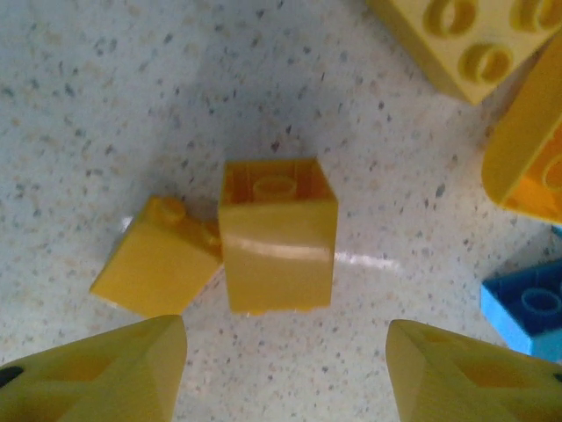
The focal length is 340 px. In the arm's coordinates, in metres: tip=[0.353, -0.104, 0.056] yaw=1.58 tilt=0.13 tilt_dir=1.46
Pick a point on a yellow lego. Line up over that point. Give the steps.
Yellow lego: pixel (277, 207)
Spot straight below the gripper: (280, 302)
Gap right in the picture ≈ 0.000 m
Gap up in the picture ≈ 0.033 m
Picture right, in the arm's axes = (cos(yaw), sin(yaw)) = (cos(1.58), sin(1.58)) = (-0.009, 1.000)
Picture up, in the arm's axes = (-sin(yaw), cos(yaw)) = (-1.000, -0.009)
Move = gap right × picture right + gap up × picture up = 0.000 × (-0.009, 1.000) + 0.033 × (-1.000, -0.009) = (-0.033, 0.000) m
Goal = tip + move = (0.353, -0.104) + (-0.033, 0.000) = (0.320, -0.104) m
Distance to move = √((-0.033)² + 0.000²) = 0.033 m
Already lined up (within 0.02 m)? 0.033 ≥ 0.02, so no
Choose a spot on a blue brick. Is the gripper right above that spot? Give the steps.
Blue brick: pixel (520, 302)
Spot straight below the gripper: (280, 302)
Gap right in the picture ≈ 0.101 m
Gap up in the picture ≈ -0.026 m
Picture right, in the arm's axes = (cos(yaw), sin(yaw)) = (cos(1.58), sin(1.58)) = (-0.009, 1.000)
Picture up, in the arm's axes = (-sin(yaw), cos(yaw)) = (-1.000, -0.009)
Move = gap right × picture right + gap up × picture up = 0.101 × (-0.009, 1.000) + (-0.026) × (-1.000, -0.009) = (0.025, 0.101) m
Goal = tip + move = (0.353, -0.104) + (0.025, 0.101) = (0.378, -0.003) m
Distance to move = √(0.025² + 0.101²) = 0.104 m
Lined up (within 0.02 m)? 0.104 ≥ 0.02, so no
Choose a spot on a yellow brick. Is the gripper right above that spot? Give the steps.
Yellow brick: pixel (167, 257)
Spot straight below the gripper: (280, 302)
Gap right in the picture ≈ -0.035 m
Gap up in the picture ≈ 0.008 m
Picture right, in the arm's axes = (cos(yaw), sin(yaw)) = (cos(1.58), sin(1.58)) = (-0.009, 1.000)
Picture up, in the arm's axes = (-sin(yaw), cos(yaw)) = (-1.000, -0.009)
Move = gap right × picture right + gap up × picture up = -0.035 × (-0.009, 1.000) + 0.008 × (-1.000, -0.009) = (-0.008, -0.035) m
Goal = tip + move = (0.353, -0.104) + (-0.008, -0.035) = (0.345, -0.139) m
Distance to move = √((-0.008)² + (-0.035)²) = 0.036 m
Lined up (within 0.02 m)? 0.036 ≥ 0.02, so no
